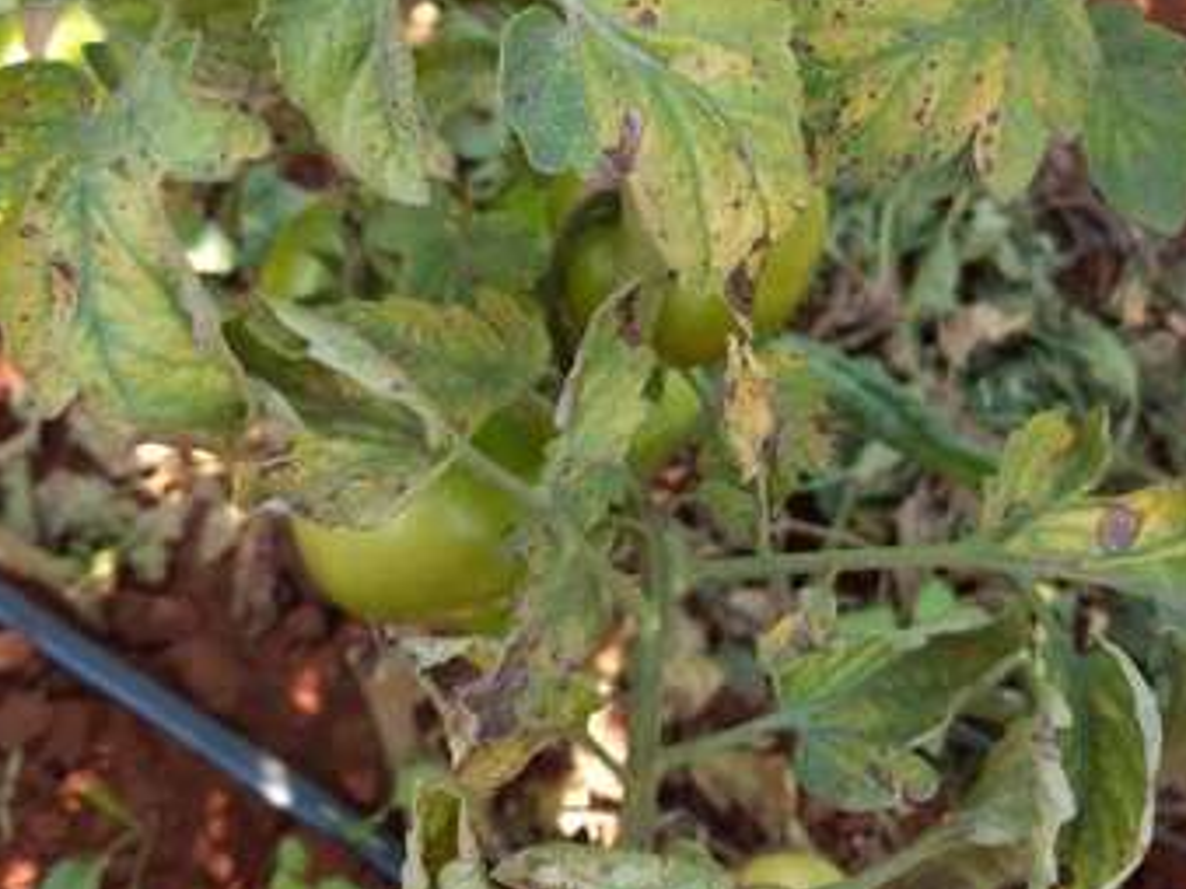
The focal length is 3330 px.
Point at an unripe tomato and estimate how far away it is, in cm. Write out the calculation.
Position in the image: (687, 306)
Opposite edges: (565, 288), (809, 281)
Size in the image = sqrt((809 - 565)^2 + (288 - 281)^2) = 244 px
Physical size ≈ 5.8 cm
Depth = focal length * physical size / size in the image = 3330 * 5.8 / 244 = 79.2 cm
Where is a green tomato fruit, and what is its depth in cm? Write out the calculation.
Position in the image: (435, 544)
Opposite edges: (344, 607), (547, 428)
Size in the image = sqrt((547 - 344)^2 + (607 - 428)^2) = 271 px
Physical size ≈ 6.5 cm
Depth = focal length * physical size / size in the image = 3330 * 6.5 / 271 = 79.9 cm
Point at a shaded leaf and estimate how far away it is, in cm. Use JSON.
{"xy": [949, 15], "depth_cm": 70.2}
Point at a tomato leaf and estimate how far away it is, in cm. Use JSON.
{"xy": [666, 82], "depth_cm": 64.4}
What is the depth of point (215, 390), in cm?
66.3
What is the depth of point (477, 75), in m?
0.809
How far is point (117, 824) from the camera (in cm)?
114.6
